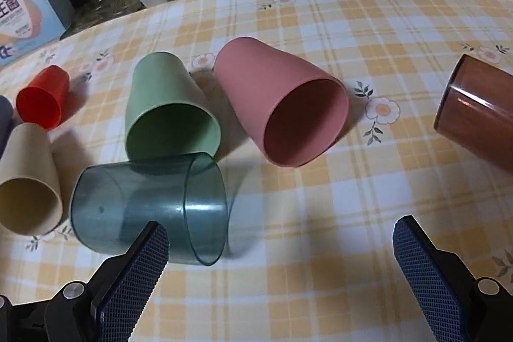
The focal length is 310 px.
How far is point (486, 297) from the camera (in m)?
0.062
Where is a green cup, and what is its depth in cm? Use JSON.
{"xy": [169, 119], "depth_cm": 25.8}
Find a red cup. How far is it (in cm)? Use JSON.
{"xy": [40, 103], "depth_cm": 30.8}
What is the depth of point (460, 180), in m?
0.203
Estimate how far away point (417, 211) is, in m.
0.195
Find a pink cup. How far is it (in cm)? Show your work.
Position in the image: (298, 130)
Opposite edges: (239, 38), (326, 149)
Size in pixels = √((326 − 239)² + (149 − 38)²) = 141 px
True size ≈ 11.3 cm
Depth = focal length × true size ÷ size in pixels = 310 × 11.3 ÷ 141 = 24.8 cm
